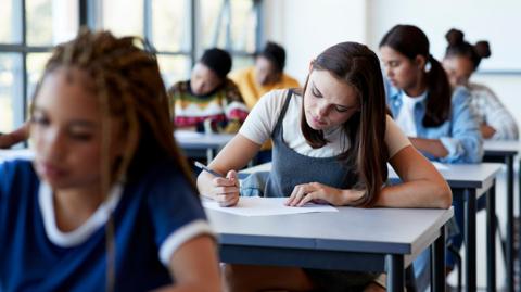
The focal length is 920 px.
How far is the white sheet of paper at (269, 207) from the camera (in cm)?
214.6
